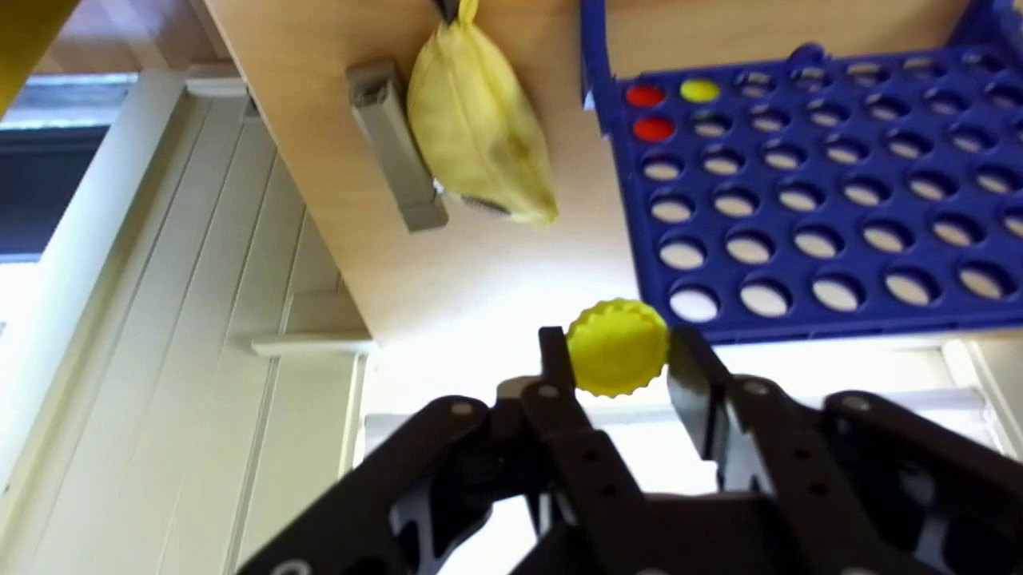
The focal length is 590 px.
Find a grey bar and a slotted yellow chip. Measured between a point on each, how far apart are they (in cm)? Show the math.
Grey bar: at (395, 148), depth ≈ 44.1 cm
Slotted yellow chip: at (698, 89), depth ≈ 37.6 cm
Difference across the image ≈ 20.9 cm
Depth difference = 44.1 − 37.6 = 6.5 cm
Distance = √(difference across the image² + depth difference²) = √(20.9² + 6.5²) = 21.9 cm
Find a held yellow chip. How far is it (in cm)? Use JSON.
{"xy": [617, 346], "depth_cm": 17.9}
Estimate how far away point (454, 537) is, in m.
0.116
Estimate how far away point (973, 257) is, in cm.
28.7
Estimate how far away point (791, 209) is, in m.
0.316
